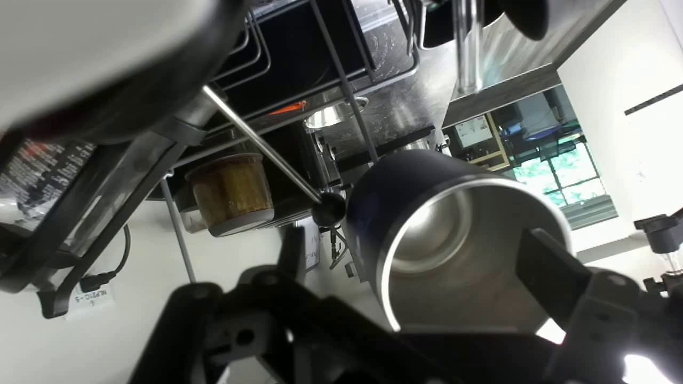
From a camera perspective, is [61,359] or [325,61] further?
[61,359]

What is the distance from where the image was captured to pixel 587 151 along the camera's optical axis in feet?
13.797

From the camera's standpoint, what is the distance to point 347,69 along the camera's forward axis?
0.986 feet

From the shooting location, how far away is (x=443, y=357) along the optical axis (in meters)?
0.081

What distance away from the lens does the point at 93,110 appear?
0.115 meters

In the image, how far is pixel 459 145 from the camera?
4793 mm

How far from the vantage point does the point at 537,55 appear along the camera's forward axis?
389.4 centimetres

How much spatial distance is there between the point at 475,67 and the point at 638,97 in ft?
12.326

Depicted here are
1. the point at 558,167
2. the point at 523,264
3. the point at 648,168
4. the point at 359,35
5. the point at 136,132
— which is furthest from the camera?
the point at 558,167

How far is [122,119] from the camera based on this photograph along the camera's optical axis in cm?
12.3

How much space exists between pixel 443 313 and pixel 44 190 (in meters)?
0.238

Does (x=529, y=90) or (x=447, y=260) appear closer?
(x=447, y=260)

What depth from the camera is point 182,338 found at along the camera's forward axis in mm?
90

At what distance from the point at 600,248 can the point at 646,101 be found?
1.739m

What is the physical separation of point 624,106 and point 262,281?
400.4 centimetres

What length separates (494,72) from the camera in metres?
4.023

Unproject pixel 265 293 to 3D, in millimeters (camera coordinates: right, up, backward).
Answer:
(-21, -28, -109)

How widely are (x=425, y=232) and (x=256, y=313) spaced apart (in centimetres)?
16.0

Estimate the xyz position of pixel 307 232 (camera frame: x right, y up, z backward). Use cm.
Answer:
(-11.8, -13.2, -135.0)

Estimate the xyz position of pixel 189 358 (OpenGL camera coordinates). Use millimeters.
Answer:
(-32, -35, -84)

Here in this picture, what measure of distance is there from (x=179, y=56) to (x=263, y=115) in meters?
0.207

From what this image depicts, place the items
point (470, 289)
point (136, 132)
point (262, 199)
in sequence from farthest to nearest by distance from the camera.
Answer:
point (262, 199), point (470, 289), point (136, 132)

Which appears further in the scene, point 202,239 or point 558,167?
point 558,167
